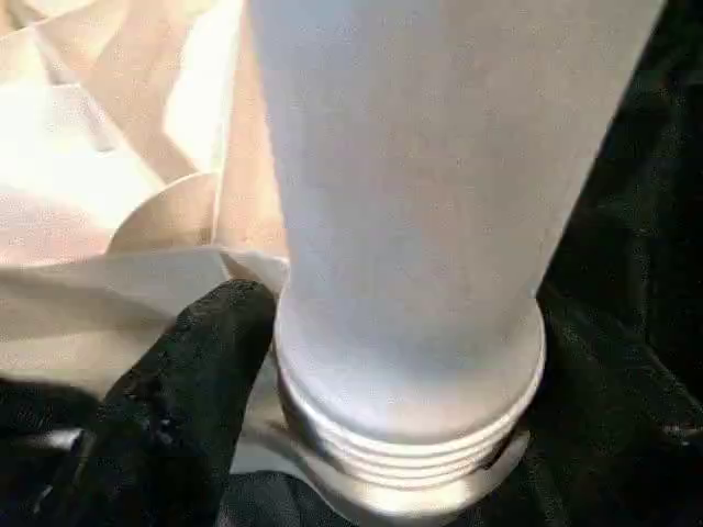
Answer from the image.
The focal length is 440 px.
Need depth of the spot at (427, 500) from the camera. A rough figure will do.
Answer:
8 centimeters
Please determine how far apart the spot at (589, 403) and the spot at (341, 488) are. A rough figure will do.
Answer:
5 centimeters
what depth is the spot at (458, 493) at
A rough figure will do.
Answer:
8 centimeters
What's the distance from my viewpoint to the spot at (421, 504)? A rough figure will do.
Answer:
8 centimeters
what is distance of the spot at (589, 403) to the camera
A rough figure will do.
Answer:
7 centimeters
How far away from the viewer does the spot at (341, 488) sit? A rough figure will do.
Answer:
8 centimeters
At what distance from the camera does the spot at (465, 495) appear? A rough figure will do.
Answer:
8 centimeters
